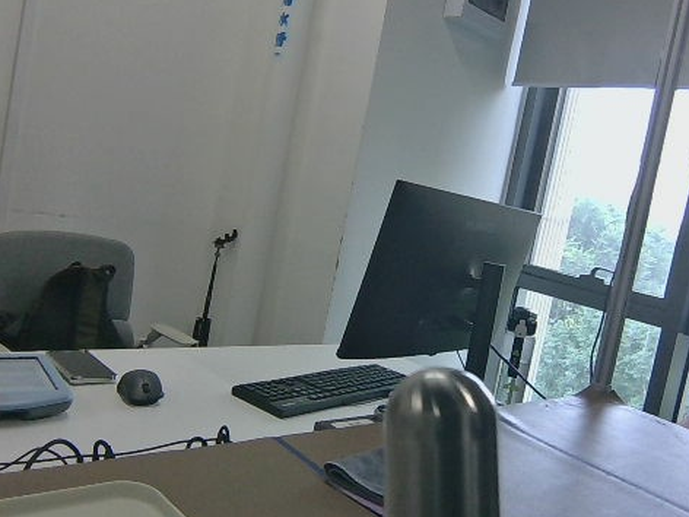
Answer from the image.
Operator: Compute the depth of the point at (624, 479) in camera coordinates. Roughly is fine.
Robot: 91 cm
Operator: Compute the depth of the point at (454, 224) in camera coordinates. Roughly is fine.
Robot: 124 cm
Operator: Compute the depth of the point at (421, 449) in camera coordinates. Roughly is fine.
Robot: 12 cm
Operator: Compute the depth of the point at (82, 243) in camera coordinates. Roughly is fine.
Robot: 207 cm
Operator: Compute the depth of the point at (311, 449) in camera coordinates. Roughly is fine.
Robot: 84 cm
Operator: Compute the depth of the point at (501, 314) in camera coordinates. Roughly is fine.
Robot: 133 cm
